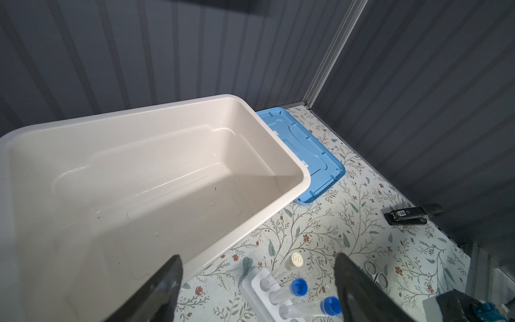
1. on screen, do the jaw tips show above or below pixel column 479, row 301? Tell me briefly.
The jaw tips appear above pixel column 479, row 301 in the frame.
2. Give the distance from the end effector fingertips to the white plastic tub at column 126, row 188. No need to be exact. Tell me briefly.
About 34 cm straight-line.
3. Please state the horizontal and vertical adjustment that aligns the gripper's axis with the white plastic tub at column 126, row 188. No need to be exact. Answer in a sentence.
Move 24 cm to the left and 11 cm down.
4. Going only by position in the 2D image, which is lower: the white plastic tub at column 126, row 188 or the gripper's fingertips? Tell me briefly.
In the 2D image, the gripper's fingertips appear lower than the white plastic tub at column 126, row 188.
